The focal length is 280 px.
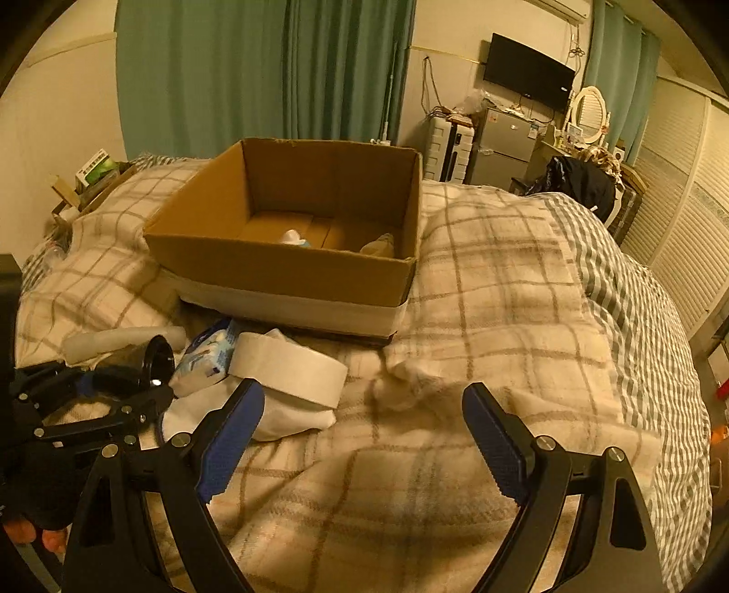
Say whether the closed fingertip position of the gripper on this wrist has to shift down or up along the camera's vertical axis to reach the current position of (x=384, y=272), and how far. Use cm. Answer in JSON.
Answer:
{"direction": "up", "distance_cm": 5.7}

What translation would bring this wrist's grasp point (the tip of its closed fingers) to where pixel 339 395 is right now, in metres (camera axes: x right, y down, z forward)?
(-0.018, 0.023, 0.051)

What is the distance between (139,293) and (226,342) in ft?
0.394

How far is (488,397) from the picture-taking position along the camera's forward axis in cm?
9.1

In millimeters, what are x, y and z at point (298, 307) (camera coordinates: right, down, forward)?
(-50, 1, 207)

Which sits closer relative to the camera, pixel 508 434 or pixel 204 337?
pixel 508 434

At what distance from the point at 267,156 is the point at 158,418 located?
11.74 inches

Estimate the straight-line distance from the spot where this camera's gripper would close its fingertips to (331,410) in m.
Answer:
0.062

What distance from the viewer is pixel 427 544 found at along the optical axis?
0.087m

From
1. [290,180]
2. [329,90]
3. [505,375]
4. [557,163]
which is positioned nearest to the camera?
[505,375]

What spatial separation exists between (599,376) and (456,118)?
1.854m

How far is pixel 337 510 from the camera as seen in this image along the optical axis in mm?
118

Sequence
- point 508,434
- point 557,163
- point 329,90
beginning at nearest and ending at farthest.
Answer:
point 508,434 → point 557,163 → point 329,90

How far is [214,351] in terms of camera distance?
7.07 inches

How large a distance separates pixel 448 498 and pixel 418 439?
0.167 ft

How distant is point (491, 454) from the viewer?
77 mm

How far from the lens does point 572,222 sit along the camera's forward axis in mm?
278

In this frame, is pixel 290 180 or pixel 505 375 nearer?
pixel 505 375

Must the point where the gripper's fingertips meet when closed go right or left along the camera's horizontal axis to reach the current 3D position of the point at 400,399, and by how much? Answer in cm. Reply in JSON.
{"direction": "right", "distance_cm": 2.3}

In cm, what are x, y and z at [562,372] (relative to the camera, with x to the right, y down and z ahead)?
(14.5, 4.9, 16.5)

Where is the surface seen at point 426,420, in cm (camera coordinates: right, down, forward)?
(3.8, 7.0, 16.0)

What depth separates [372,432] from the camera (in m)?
0.174

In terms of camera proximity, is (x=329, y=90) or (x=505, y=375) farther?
(x=329, y=90)

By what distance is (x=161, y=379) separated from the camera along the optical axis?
0.514 ft

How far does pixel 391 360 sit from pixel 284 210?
0.816 ft

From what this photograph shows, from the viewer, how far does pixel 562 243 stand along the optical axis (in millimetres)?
255

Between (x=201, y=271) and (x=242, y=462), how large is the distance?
0.146 metres
